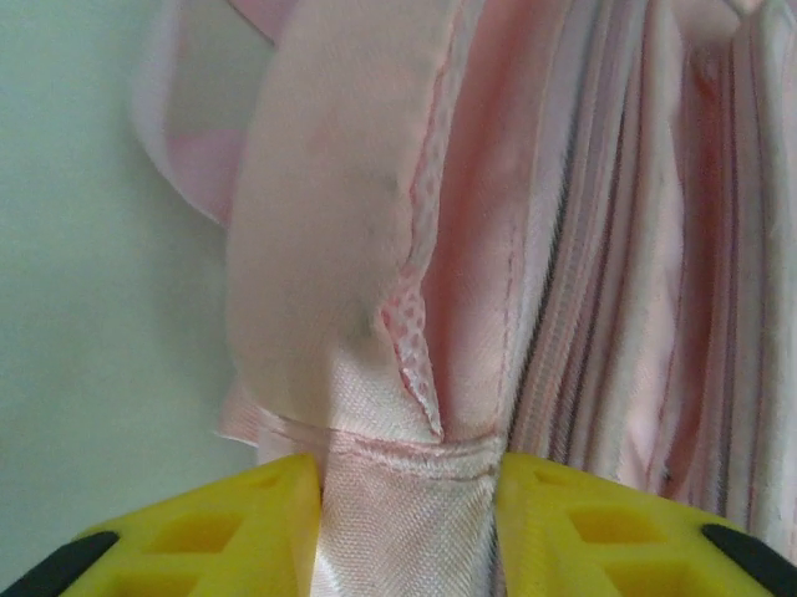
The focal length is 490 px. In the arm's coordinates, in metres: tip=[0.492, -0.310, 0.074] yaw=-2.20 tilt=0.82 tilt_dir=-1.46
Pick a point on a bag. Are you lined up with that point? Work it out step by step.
Bag: at (411, 522)
Where the gripper would land if lowered straight down: (407, 479)
Offset right in the image ≈ -0.004 m
Offset up in the image ≈ -0.005 m
Image right, in the arm's axes = (cos(yaw), sin(yaw)) = (cos(-2.20), sin(-2.20)) = (-0.589, -0.808)
Image up, in the arm's axes = (-sin(yaw), cos(yaw)) = (0.808, -0.589)
Move = offset right × image right + offset up × image up = -0.004 × (-0.589, -0.808) + (-0.005) × (0.808, -0.589) = (-0.002, 0.006) m
New position = tip + move = (0.492, -0.310) + (-0.002, 0.006) = (0.490, -0.304) m
Distance to move = √((-0.002)² + 0.006²) = 0.006 m
Lined up (within 0.02 m)? 0.006 < 0.02, so yes
